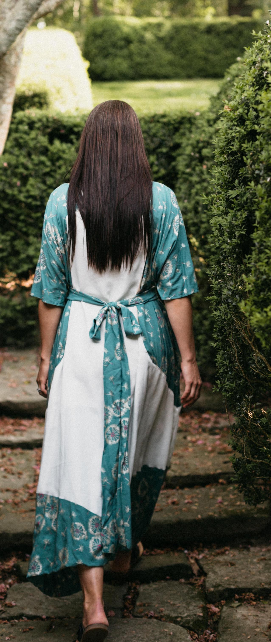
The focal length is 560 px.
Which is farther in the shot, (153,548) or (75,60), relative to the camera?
(75,60)

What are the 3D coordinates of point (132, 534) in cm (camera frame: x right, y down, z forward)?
(-1, 98, 257)

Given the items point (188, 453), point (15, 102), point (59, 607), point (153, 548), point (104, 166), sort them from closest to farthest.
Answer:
point (104, 166) → point (59, 607) → point (153, 548) → point (188, 453) → point (15, 102)

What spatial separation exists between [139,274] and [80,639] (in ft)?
4.75

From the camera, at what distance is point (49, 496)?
2.24 m

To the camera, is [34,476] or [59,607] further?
[34,476]

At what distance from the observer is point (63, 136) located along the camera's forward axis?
4.80 metres

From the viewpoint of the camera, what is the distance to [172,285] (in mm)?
2316

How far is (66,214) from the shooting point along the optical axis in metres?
2.20

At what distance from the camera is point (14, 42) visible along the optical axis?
3.75 m

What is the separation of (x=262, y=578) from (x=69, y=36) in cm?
690

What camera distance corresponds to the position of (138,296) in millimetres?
2324

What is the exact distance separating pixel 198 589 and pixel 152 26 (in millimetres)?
17267

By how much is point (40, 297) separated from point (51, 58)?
440 centimetres

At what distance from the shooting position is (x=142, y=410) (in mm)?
2311

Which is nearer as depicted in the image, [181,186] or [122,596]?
[122,596]

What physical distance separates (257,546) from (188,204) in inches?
91.8

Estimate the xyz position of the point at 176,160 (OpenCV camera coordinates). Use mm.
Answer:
(339, -1340, 4637)

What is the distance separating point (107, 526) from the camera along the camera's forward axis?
84.7 inches

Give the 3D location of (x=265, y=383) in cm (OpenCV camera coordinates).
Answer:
(48, 23, 207)

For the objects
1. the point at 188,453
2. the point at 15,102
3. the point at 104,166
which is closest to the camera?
the point at 104,166

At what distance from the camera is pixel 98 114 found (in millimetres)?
2186

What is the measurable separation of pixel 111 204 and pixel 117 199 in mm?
32
